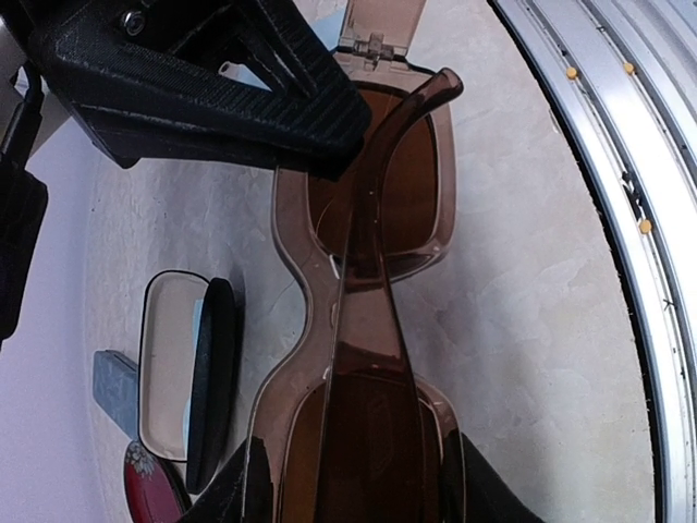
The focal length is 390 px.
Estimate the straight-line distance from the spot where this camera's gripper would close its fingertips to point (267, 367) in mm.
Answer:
169

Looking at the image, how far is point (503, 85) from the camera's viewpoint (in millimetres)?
176

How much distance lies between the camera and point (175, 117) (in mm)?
81

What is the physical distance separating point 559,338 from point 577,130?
9.6 cm

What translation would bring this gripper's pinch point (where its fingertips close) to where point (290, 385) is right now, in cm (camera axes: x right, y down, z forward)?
(-1.3, -2.7, -2.1)

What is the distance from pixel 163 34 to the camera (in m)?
0.080

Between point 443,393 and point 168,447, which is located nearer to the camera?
point 443,393

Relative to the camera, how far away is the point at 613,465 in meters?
0.120

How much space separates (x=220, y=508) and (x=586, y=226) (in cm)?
16.6

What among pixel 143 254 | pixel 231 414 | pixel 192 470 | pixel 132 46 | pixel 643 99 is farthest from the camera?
pixel 143 254

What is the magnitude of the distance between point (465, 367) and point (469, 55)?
169 millimetres

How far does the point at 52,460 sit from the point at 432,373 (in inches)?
25.23

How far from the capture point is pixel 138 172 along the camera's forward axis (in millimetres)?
466

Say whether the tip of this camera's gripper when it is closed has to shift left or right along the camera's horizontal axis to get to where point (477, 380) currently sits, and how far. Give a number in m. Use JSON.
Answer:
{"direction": "right", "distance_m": 0.058}

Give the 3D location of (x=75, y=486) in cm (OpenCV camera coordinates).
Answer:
(-45.5, 37.1, 44.8)

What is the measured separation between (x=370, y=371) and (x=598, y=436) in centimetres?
12.6

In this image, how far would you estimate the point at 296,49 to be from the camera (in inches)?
3.24

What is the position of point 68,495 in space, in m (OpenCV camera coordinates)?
(-0.462, 0.381, 0.429)

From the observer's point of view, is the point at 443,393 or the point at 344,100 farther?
the point at 443,393

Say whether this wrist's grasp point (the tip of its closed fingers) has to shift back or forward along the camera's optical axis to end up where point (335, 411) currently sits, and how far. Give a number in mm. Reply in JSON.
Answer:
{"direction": "back", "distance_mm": 23}

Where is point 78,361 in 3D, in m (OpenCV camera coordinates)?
(-0.474, 0.172, 0.544)

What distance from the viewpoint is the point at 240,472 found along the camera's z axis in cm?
7.2

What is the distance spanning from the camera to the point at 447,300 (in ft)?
0.597

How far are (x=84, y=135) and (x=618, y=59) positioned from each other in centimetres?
89.7

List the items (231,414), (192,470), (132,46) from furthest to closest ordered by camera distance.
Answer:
(231,414) > (192,470) > (132,46)

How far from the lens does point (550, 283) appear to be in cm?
15.3

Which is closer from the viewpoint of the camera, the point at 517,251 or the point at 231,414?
the point at 517,251
